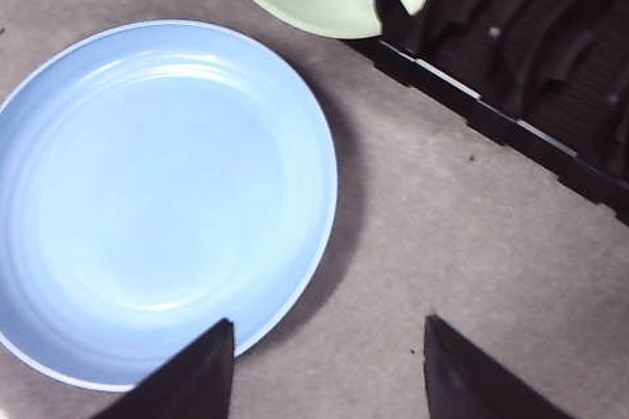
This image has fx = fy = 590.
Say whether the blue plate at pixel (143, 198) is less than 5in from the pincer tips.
No

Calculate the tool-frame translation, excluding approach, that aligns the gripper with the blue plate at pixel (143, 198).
Left by 3.9in and down by 1.9in

